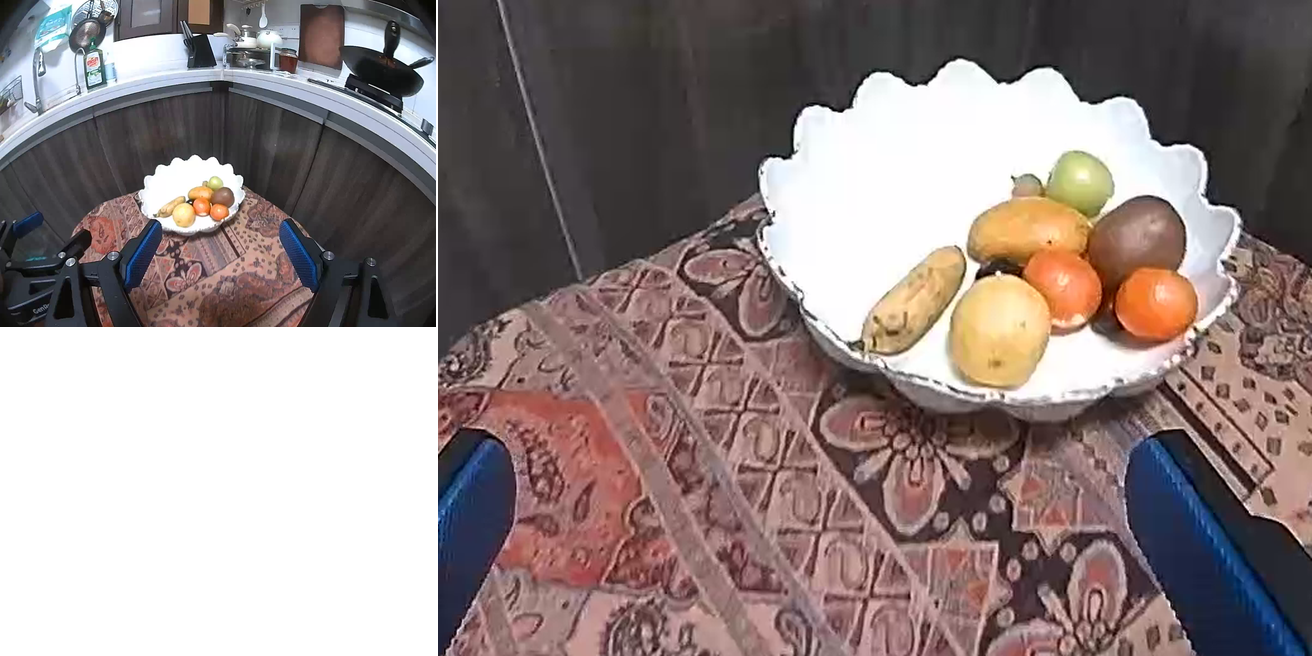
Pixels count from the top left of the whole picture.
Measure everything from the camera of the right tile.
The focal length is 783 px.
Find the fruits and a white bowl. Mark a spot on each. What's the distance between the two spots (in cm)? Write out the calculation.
Fruits: pixel (1049, 265), depth ≈ 42.8 cm
White bowl: pixel (1147, 169), depth ≈ 48.7 cm
Gap across the image ≈ 10.5 cm
Depth gap = 48.7 − 42.8 = 5.9 cm
Straight-line distance = √(gap across the image² + depth gap²) = √(10.5² + 5.9²) = 12.0 cm
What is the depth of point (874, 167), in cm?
51.3
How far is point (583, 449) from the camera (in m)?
0.393
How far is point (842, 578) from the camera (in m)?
0.339
